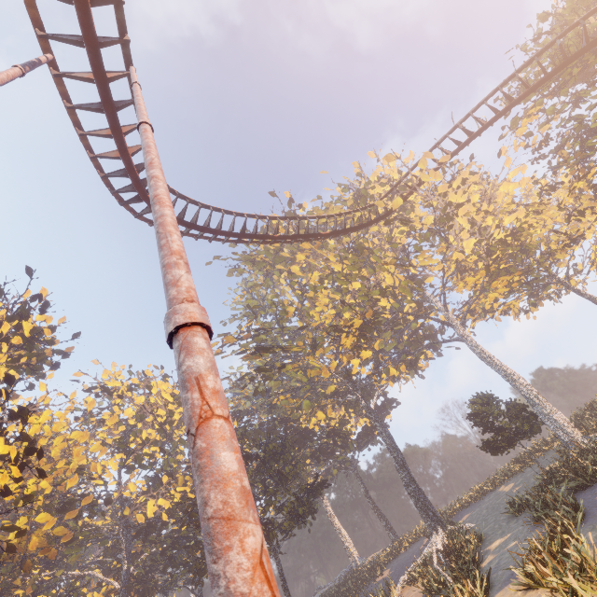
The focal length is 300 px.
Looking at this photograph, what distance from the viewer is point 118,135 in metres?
10.4

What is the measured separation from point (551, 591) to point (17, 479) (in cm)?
2248

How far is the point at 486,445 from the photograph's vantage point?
22.8m

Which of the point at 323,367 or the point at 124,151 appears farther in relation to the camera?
the point at 323,367

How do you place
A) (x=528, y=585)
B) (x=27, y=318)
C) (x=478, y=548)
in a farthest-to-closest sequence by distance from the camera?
1. (x=27, y=318)
2. (x=478, y=548)
3. (x=528, y=585)

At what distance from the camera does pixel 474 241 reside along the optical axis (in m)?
28.3

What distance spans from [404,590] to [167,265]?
30216mm

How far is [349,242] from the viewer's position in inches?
1293

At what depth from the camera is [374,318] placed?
30594 mm

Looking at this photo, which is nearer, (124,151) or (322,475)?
(124,151)

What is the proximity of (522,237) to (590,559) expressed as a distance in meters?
24.6

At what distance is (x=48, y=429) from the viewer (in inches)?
750

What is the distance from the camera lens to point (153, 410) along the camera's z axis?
44.1 m

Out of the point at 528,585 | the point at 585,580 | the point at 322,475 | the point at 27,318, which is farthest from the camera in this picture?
the point at 322,475

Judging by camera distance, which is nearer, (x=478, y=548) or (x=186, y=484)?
(x=478, y=548)

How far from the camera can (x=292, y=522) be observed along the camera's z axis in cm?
2488

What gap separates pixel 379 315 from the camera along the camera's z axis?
30.0 m

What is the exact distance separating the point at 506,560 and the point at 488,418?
37.6 feet

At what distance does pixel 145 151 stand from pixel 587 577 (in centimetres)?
1412

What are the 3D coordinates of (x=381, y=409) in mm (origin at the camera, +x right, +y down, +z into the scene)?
(12558, 16956, 45406)

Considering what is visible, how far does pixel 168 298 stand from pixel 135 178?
43.0 feet

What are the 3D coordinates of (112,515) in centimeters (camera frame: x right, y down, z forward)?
(-3265, 3805, 5238)

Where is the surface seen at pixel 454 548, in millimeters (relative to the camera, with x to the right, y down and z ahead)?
(9888, 15791, 18891)
